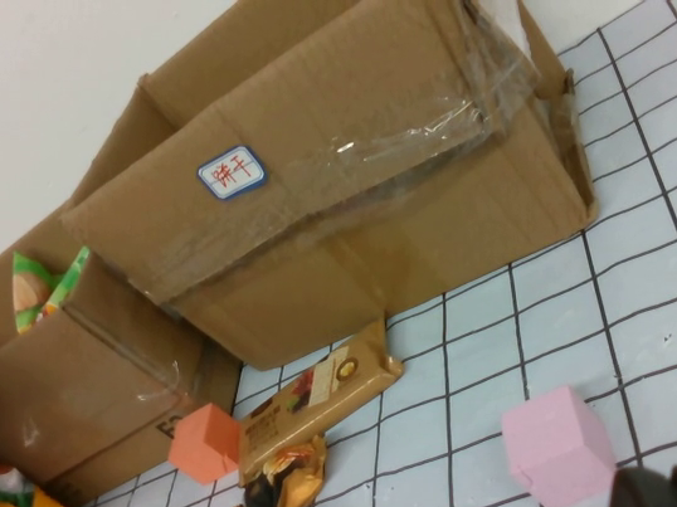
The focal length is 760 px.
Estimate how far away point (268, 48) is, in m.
0.560
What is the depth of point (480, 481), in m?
0.391
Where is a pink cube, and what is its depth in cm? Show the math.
Pixel: (563, 445)
Opposite edges: (536, 396), (578, 500)
Span in pixels = √((578 - 536)² + (500 - 396)²) = 112 px
Physical span ≈ 5.0 cm
Depth = focal length × physical span / span in pixels = 760 × 5.0 / 112 = 33.9 cm
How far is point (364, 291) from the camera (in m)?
0.500
